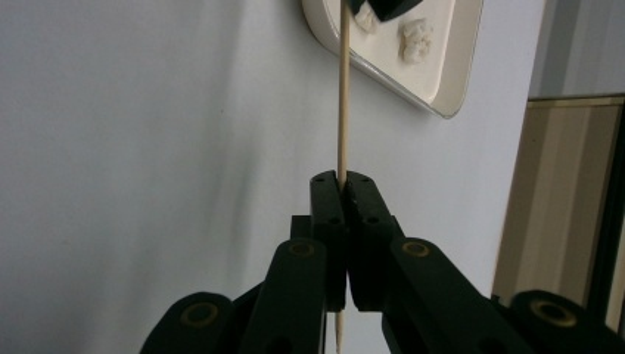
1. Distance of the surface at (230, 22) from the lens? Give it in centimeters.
11.4 cm
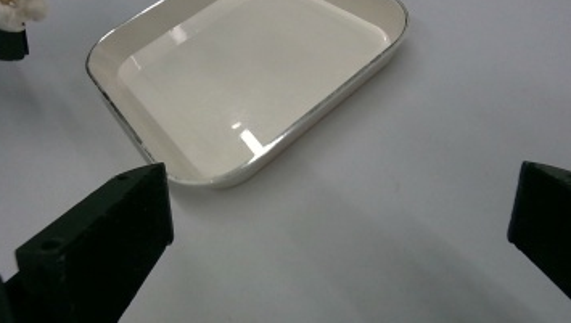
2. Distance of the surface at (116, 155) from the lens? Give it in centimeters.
19.1 cm
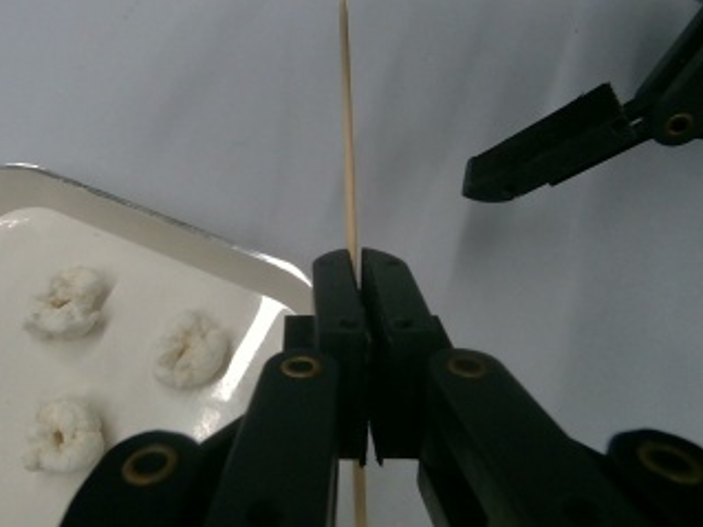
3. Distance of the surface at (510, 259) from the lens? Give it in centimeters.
17.1 cm
